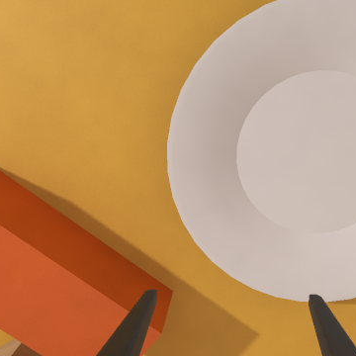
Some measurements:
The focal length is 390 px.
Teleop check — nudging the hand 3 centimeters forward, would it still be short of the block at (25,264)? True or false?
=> true
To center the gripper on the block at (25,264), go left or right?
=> left
